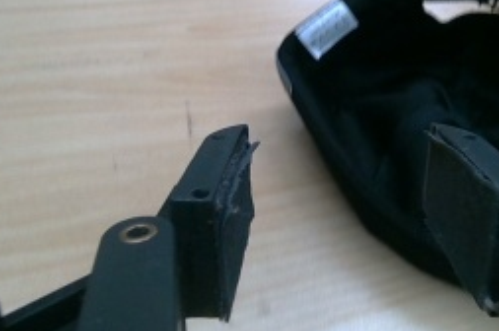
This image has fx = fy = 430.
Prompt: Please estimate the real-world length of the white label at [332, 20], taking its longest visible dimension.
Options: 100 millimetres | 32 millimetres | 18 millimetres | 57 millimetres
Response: 32 millimetres

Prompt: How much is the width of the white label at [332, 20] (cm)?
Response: 1.9 centimetres

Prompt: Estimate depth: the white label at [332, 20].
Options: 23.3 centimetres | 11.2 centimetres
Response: 23.3 centimetres

